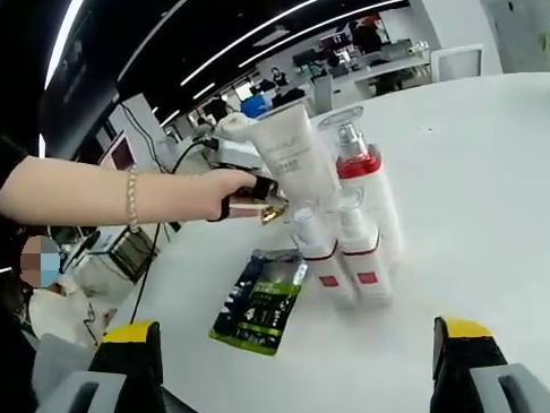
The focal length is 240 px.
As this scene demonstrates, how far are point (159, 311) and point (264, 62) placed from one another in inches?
215.96

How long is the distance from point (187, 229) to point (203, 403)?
547 mm

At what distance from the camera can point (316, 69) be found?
14.883 feet

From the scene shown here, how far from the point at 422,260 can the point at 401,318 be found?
0.072 m

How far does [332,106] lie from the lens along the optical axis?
6.237 ft

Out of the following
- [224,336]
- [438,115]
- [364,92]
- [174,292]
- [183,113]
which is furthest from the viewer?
[183,113]

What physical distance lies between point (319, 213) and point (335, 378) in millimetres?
144

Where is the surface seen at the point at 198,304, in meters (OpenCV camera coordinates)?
(-0.126, 0.157, 0.350)

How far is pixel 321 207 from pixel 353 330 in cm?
12.3

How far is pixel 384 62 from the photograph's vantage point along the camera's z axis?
2.854 metres

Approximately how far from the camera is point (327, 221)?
173 millimetres

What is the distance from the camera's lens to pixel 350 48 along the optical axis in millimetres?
4020

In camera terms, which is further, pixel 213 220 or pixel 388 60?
pixel 388 60

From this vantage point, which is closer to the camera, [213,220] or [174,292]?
[213,220]

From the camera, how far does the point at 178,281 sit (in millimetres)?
450

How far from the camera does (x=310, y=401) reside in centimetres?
15.3

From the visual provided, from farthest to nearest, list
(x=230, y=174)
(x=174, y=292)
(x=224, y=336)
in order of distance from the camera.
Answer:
(x=174, y=292) > (x=230, y=174) > (x=224, y=336)

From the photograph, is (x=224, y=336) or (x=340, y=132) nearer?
(x=340, y=132)

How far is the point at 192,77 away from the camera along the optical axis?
14.544ft

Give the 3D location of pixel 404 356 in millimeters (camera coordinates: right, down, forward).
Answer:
(104, 123, 146)

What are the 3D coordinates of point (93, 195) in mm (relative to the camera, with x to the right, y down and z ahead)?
(-207, -16, 214)

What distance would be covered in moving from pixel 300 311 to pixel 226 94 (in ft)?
17.562

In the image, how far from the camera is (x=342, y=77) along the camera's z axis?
2.691 meters
